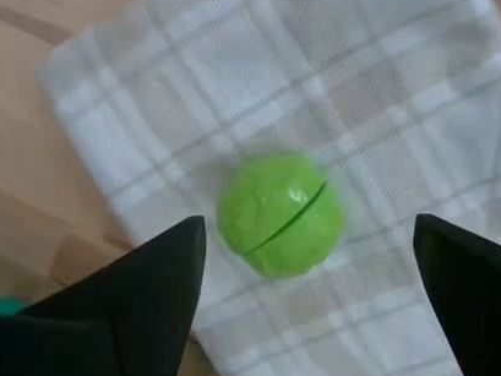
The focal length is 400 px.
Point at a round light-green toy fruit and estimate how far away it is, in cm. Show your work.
Location: (282, 223)
Opposite edges: (236, 175), (326, 256)
Size in the image = sqrt((326 - 236)**2 + (256 - 175)**2) = 121 px
True size ~ 4.9 cm
Depth = focal length * true size / size in the image = 400 * 4.9 / 121 = 16.2 cm
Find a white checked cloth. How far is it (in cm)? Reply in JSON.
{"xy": [325, 50], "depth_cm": 16.4}
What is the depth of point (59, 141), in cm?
21.6
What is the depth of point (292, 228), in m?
0.151
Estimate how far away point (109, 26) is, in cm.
16.7
